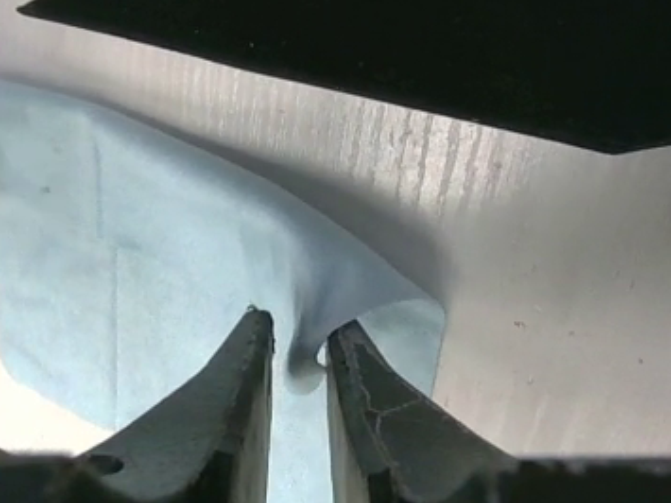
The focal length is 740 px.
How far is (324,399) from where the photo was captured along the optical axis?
0.173 metres

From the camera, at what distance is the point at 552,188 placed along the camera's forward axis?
0.453ft

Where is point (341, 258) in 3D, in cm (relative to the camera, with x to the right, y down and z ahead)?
(0.1, 0.1, 15.6)

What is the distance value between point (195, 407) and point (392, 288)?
0.226 ft

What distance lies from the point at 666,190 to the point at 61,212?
14.9cm

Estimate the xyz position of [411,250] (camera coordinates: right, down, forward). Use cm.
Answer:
(1.6, 0.0, 15.4)

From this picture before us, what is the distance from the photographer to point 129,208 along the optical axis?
0.185 m

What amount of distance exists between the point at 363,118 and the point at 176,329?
0.253 ft

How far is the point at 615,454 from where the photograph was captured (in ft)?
0.496

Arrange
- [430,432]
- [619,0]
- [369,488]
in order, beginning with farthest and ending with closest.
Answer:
[619,0]
[430,432]
[369,488]

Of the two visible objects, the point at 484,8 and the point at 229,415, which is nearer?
the point at 229,415

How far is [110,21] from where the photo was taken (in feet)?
0.416

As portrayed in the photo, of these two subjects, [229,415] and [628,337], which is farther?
[628,337]

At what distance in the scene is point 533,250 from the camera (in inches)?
5.63

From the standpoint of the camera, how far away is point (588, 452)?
0.149 m

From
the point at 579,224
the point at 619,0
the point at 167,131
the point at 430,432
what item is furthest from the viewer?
the point at 167,131

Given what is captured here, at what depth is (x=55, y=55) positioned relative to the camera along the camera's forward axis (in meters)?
0.184

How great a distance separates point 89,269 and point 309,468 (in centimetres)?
7.9

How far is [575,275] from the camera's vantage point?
0.461ft

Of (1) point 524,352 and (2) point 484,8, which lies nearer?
(2) point 484,8

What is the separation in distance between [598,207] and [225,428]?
0.082 metres

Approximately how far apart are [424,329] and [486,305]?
1.5cm

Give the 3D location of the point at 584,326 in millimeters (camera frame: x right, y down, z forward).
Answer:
(47, 14, 142)
